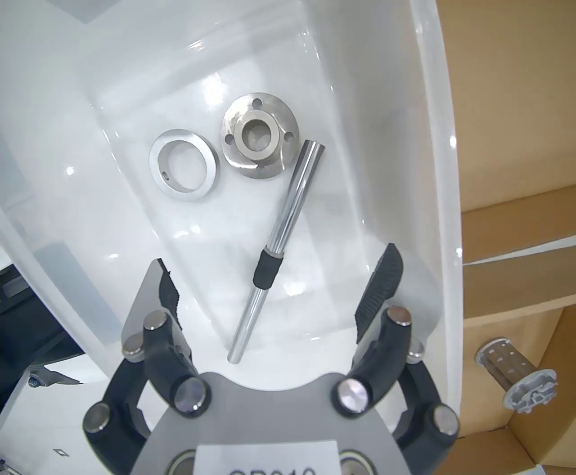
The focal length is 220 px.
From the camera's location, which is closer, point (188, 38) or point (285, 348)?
point (188, 38)

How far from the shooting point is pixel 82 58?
0.486 ft

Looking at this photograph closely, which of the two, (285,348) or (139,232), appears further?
(285,348)

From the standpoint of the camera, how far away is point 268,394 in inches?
2.28

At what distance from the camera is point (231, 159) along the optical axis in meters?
0.169

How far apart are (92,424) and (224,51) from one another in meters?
0.208

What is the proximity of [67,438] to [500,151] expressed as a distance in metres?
2.019

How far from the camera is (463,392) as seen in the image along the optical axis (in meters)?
0.265

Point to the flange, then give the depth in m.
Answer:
(270, 164), 0.172 m

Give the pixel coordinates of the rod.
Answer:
[289, 212]

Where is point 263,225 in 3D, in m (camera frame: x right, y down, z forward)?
(-0.018, -0.009, 0.195)

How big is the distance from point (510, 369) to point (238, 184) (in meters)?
0.319

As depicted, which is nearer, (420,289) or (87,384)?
(420,289)

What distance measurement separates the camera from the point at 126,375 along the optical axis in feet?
0.237

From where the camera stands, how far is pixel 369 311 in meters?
0.088

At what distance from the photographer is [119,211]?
0.635ft

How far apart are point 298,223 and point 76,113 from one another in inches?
8.15

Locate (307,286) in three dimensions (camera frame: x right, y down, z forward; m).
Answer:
(0.024, 0.051, 0.216)

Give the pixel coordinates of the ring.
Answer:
(184, 193)

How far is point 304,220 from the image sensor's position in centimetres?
19.1
